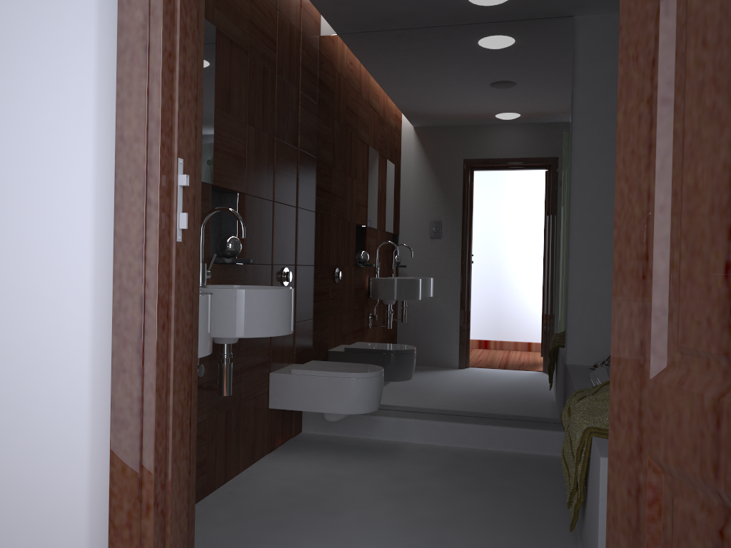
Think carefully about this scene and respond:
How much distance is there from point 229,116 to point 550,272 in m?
1.86

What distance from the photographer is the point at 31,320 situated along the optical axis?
1125 mm

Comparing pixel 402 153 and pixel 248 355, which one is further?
pixel 402 153

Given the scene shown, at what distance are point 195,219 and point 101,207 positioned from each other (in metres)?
0.16

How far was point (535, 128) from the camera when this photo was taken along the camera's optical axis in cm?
344

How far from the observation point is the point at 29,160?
1125 millimetres

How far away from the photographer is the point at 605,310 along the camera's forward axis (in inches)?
133

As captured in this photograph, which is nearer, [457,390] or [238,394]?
[238,394]

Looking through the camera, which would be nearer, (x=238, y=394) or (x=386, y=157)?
(x=238, y=394)

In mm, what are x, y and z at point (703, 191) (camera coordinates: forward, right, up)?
(670, 358, 87)

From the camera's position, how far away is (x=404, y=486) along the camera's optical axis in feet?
9.05

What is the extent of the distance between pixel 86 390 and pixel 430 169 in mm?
2745

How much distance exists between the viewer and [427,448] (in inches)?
132

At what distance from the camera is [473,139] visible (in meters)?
3.52

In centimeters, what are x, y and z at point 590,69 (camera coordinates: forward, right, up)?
(338, 120, 109)

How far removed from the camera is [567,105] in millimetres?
3396

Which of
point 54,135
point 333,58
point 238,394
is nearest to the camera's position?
point 54,135

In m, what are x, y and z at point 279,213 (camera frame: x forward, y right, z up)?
(3.24, -0.44, 0.31)

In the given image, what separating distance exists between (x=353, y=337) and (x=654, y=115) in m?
3.04

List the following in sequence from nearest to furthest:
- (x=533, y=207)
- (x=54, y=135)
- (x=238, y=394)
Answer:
1. (x=54, y=135)
2. (x=238, y=394)
3. (x=533, y=207)

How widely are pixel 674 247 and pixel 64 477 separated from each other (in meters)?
1.04

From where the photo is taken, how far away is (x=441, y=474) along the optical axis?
2933 mm

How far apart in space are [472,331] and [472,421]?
0.49 metres
